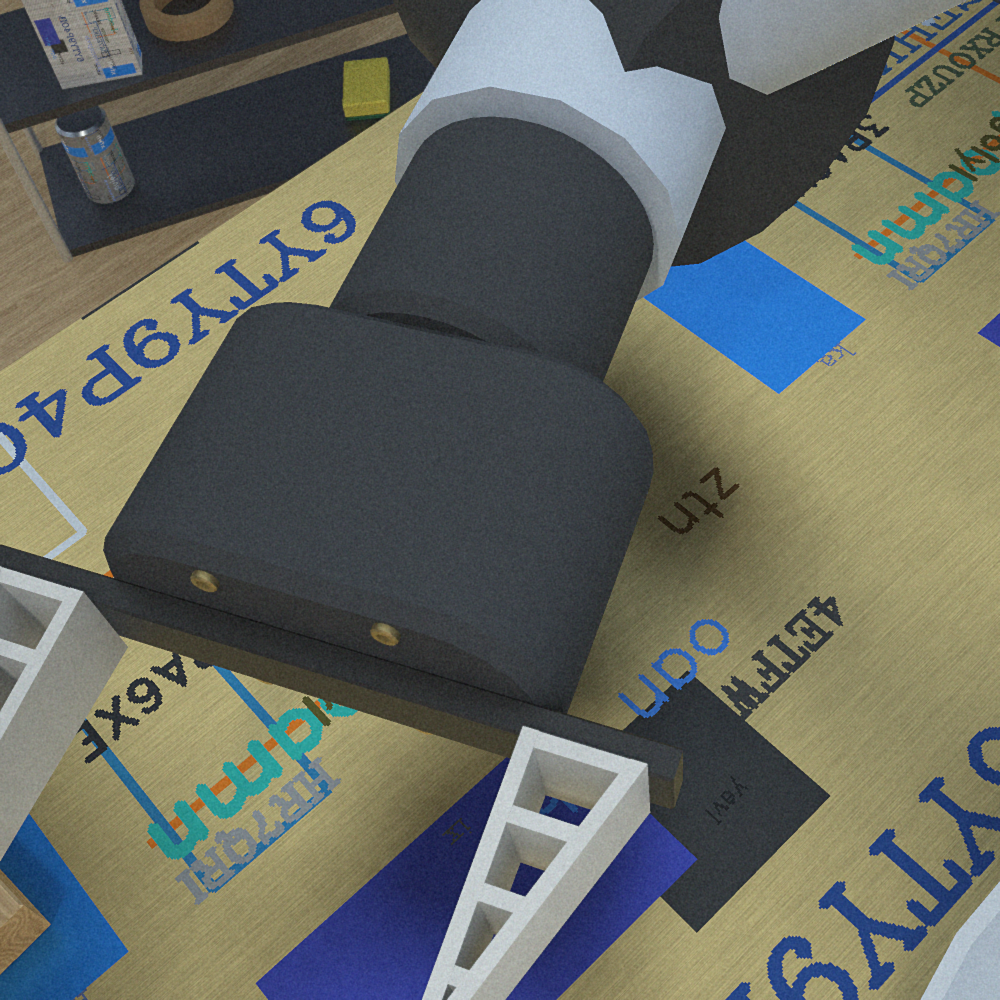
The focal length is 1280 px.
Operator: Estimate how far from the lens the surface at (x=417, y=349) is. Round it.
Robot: It's about 23 cm away.
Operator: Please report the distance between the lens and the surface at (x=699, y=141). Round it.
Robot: Its depth is about 28 cm.
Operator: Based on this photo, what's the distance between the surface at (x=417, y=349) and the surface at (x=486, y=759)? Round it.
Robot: About 14 cm apart.
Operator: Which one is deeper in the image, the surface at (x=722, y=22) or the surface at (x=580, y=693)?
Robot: It's the surface at (x=580, y=693).
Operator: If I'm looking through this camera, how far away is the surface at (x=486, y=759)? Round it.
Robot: Somewhere near 33 cm.
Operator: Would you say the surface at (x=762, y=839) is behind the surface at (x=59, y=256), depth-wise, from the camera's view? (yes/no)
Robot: No.
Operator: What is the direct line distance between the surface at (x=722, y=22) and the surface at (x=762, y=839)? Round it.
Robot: approx 19 cm
